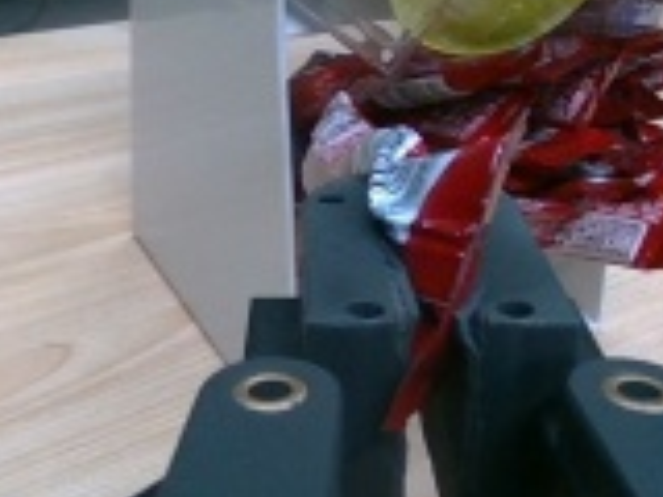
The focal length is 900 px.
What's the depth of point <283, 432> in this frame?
68 mm
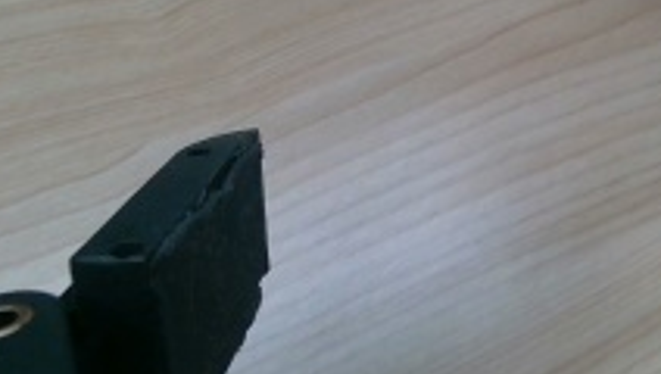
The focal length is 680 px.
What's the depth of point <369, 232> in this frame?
179 mm
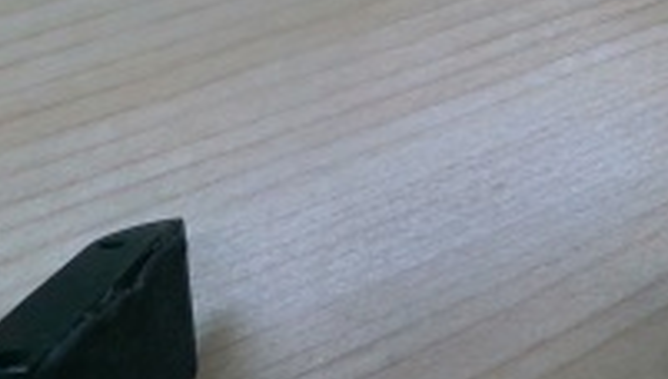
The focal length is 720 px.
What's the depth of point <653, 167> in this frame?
114 mm
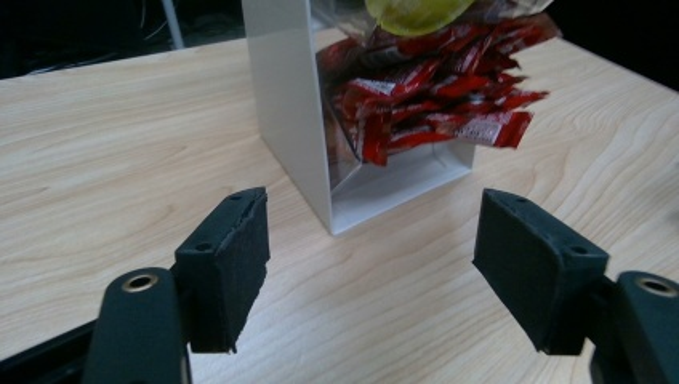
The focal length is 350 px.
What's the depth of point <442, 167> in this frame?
291 mm
